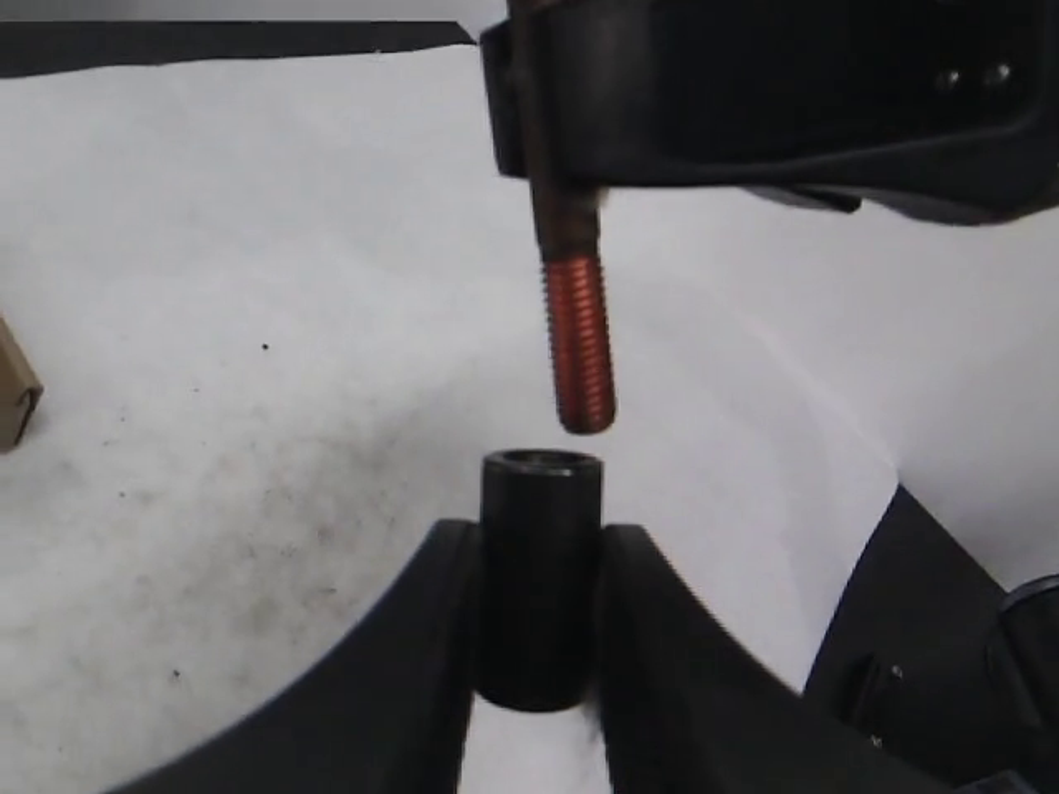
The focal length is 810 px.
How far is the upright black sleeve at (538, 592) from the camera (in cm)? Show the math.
True size ≈ 3.5 cm
Opposite edges: (536, 712), (542, 451)
Size in the image = √((542 − 536)² + (712 − 451)²) = 261 px
Depth = focal length × true size / size in the image = 810 × 3.5 / 261 = 10.9 cm
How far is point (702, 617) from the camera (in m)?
0.09
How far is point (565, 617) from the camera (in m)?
0.11
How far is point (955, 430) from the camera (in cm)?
74.1
